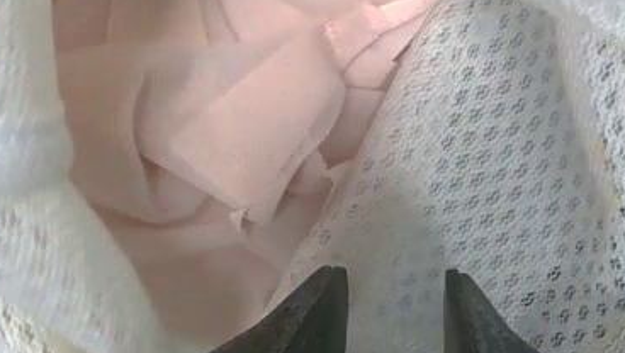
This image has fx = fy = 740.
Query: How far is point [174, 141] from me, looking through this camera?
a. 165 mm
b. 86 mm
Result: a
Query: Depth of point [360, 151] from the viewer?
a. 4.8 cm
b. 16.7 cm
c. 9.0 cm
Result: b
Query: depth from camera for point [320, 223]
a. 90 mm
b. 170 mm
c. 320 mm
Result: b
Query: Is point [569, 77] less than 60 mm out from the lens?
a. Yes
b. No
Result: b
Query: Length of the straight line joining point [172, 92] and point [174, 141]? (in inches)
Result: 0.4 in
